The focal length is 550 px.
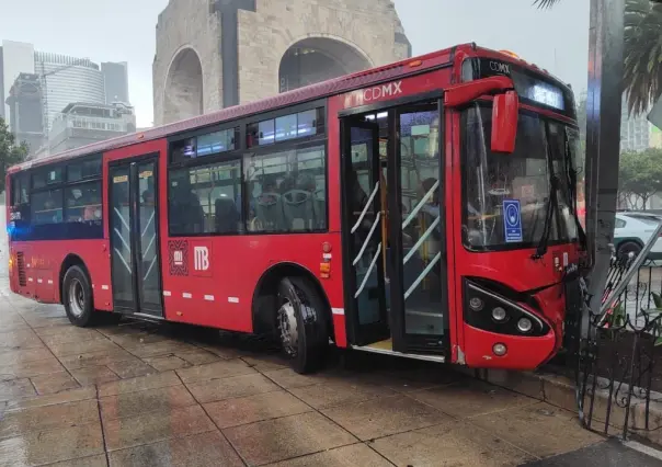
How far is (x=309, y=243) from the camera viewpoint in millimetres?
5730

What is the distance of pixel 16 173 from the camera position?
36.2 ft

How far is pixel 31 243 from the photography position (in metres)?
10.8

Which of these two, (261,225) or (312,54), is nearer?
(261,225)

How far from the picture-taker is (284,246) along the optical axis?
19.7 ft

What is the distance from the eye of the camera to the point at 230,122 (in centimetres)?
665

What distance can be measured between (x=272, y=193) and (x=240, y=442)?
280 cm

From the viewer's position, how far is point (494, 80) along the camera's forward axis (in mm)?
4305

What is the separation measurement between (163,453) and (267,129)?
3513mm

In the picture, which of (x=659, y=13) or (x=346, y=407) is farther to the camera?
(x=659, y=13)

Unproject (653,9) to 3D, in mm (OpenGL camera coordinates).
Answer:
(6436, 4469, -11055)

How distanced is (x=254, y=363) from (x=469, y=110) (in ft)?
12.9

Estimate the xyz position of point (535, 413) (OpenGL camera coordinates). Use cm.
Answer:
(173, -153, -469)

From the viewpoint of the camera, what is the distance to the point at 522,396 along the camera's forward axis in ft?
16.9

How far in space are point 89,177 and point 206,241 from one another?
3.36 m

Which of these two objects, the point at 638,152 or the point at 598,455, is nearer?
the point at 598,455

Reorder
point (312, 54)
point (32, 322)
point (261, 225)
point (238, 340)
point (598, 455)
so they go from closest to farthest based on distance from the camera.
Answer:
point (598, 455), point (261, 225), point (238, 340), point (32, 322), point (312, 54)

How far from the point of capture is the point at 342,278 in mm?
5434

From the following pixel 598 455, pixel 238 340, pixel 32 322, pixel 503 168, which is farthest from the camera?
pixel 32 322

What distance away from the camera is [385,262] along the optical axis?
5.54 m

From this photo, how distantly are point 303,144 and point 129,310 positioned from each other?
4463mm

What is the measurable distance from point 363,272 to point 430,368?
1.47 meters

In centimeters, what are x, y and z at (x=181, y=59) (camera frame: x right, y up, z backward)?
(-852, 989, -3158)
